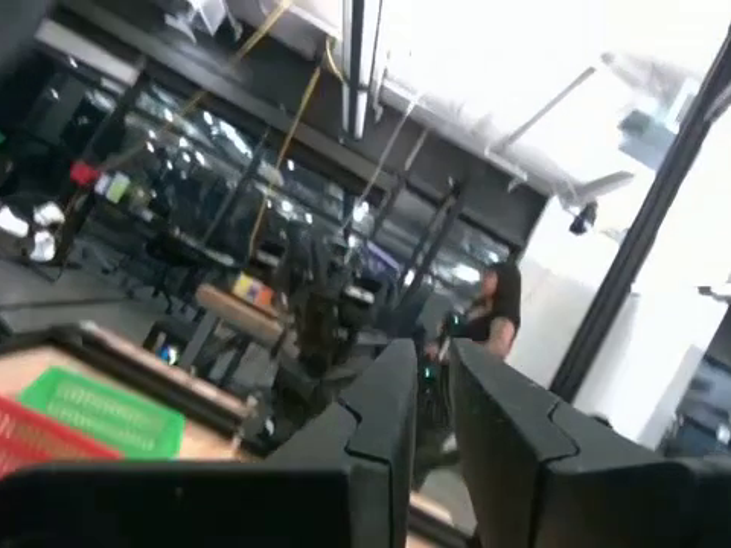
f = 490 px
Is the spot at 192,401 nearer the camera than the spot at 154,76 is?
yes
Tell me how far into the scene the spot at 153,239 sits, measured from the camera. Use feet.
13.3
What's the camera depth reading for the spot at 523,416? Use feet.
0.2
